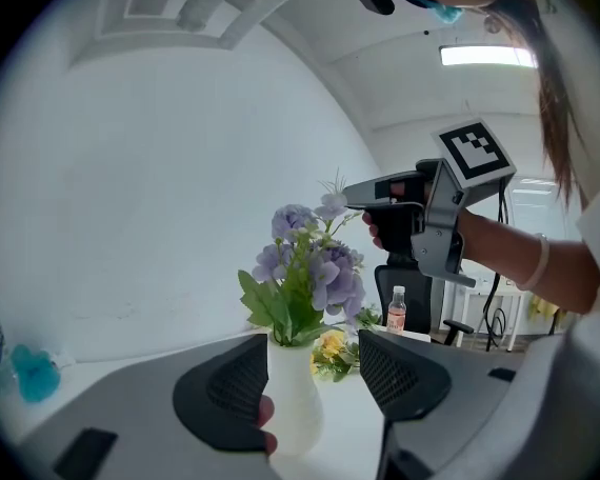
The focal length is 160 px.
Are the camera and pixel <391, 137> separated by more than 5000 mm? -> Nope.
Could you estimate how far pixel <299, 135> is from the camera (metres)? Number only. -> 0.826
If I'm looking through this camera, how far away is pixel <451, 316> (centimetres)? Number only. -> 187.8
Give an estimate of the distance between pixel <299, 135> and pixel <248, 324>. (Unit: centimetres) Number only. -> 98.5
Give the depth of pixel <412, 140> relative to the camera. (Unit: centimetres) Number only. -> 208.4
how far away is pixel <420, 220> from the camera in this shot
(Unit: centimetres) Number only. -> 15.3
